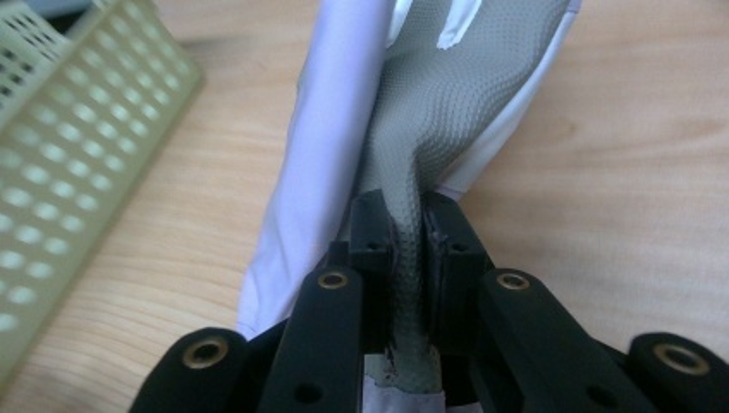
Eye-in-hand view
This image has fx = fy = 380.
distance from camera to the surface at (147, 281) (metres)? About 0.21 metres.
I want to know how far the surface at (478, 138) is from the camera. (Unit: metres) 0.11 metres from the camera.
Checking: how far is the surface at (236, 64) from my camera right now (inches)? It's 12 inches away.
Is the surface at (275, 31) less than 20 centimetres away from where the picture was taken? no
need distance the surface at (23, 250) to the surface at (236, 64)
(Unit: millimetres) The distance is about 189 millimetres.
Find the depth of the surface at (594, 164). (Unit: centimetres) Roughly 16 centimetres.
